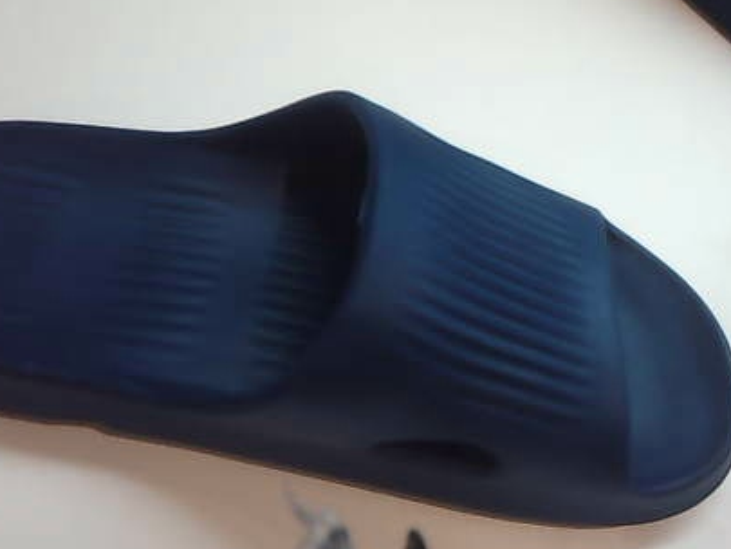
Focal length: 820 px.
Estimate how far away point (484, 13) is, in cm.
37.4
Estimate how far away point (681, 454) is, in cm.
25.4
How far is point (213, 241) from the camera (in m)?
0.247
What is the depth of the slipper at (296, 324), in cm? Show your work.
Actual size: about 10.8 cm
Edge pixels: (268, 461), (343, 95)
Apparent size = sqrt((343 - 268)^2 + (461 - 95)^2) = 374 px
Distance from the camera = focal length * actual size / apparent size = 820 * 10.8 / 374 = 23.7 cm
